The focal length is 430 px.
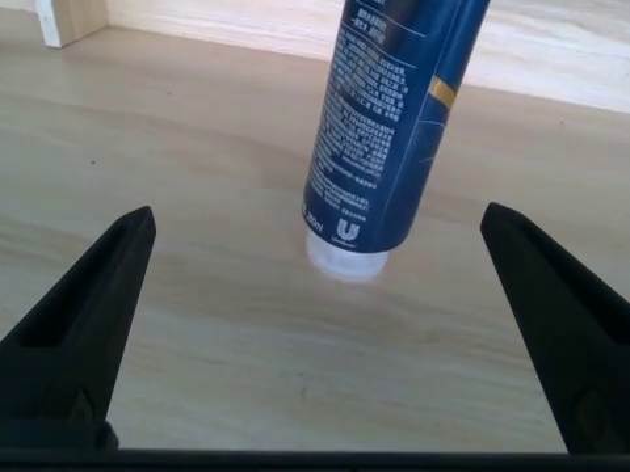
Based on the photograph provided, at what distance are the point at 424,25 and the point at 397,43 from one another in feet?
0.04

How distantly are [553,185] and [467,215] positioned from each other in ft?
0.32

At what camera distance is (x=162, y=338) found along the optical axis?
0.641ft

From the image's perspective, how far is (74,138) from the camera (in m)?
0.31

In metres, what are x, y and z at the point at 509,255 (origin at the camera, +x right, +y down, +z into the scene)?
(0.048, 0.005, 0.110)

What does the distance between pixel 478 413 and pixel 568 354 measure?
114mm

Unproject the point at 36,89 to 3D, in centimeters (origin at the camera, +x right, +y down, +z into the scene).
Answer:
(-24.5, -12.9, 36.1)

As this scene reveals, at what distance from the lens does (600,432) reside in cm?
7.9

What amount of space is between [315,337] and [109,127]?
0.790 ft

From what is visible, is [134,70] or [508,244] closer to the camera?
[508,244]

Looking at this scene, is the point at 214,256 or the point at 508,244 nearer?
the point at 508,244

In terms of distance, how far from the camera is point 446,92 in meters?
0.16

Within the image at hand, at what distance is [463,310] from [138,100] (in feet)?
1.03

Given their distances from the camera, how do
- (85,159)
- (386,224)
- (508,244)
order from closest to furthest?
1. (508,244)
2. (386,224)
3. (85,159)

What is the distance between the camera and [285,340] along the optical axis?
204mm

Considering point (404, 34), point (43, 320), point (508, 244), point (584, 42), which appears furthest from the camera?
point (584, 42)

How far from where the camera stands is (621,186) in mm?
353

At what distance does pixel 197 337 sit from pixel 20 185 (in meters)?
0.17

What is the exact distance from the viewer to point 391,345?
21.0cm

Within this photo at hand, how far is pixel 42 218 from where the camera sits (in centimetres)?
24.3

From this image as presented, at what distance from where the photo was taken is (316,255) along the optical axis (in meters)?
0.23

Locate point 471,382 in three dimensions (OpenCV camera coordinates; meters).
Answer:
(0.071, 0.067, 0.199)

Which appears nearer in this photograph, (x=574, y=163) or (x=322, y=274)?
(x=322, y=274)
